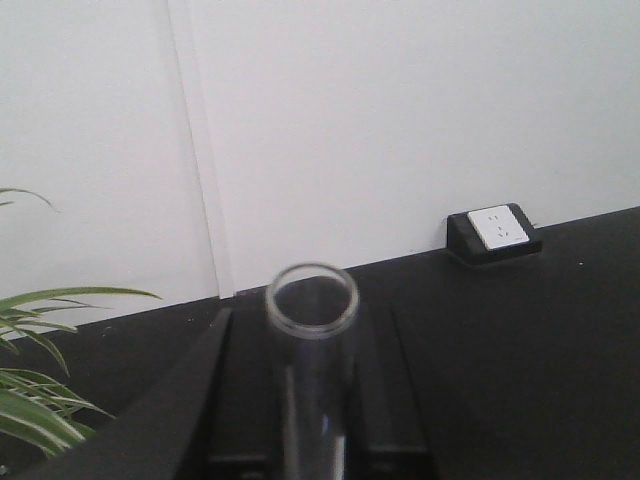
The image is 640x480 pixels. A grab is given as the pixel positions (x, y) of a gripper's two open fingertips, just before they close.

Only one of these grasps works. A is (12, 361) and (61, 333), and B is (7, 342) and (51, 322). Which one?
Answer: A

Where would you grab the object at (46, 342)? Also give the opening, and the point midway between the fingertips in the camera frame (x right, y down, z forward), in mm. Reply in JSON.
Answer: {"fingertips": [[10, 359], [67, 336]], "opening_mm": 62, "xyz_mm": [-320, 154, 589]}

